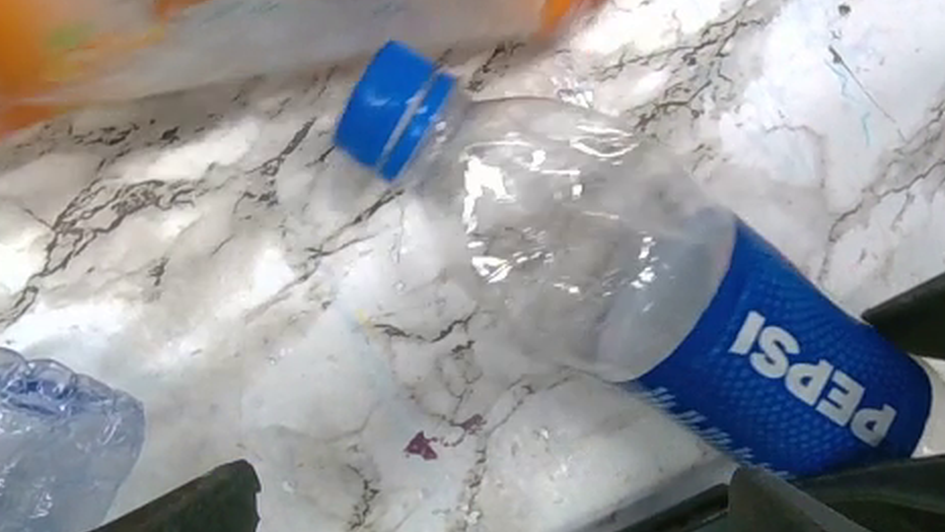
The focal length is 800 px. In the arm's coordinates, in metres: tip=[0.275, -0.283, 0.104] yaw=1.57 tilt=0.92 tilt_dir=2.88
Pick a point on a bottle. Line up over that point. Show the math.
Bottle: at (623, 277)
Spot straight below the gripper: (408, 448)
Gap right in the picture ≈ 0.040 m
Gap up in the picture ≈ 0.044 m
Picture right, in the arm's axes = (cos(yaw), sin(yaw)) = (cos(1.57), sin(1.57)) = (0.001, 1.000)
Picture up, in the arm's axes = (-sin(yaw), cos(yaw)) = (-1.000, 0.001)
Move = gap right × picture right + gap up × picture up = 0.040 × (0.001, 1.000) + 0.044 × (-1.000, 0.001) = (-0.044, 0.040) m
Target = tip + move = (0.275, -0.283) + (-0.044, 0.040) = (0.231, -0.243) m
Length of the move = √((-0.044)² + 0.040²) = 0.059 m
Lined up before the move (within 0.02 m)? 0.059 ≥ 0.02, so no
